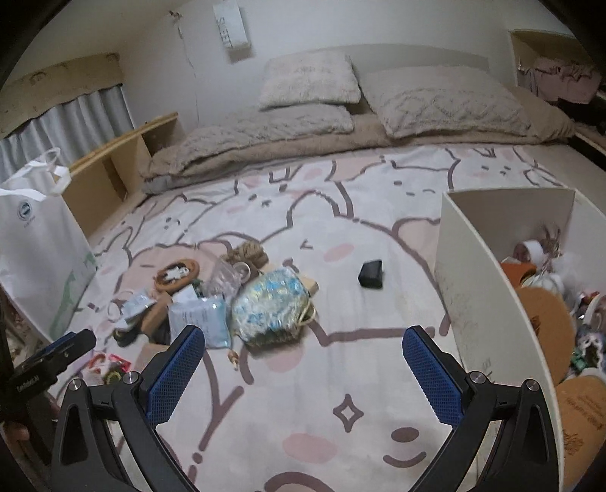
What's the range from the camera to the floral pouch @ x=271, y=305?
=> 10.5 in
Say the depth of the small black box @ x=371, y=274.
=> 10.5 in
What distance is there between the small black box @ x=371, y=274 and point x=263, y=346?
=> 5.9 in
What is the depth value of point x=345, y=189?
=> 18.1 in
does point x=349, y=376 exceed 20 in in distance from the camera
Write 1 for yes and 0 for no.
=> 0
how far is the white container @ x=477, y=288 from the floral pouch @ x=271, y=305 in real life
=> 8.5 in
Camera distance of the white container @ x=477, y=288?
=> 5.8 in
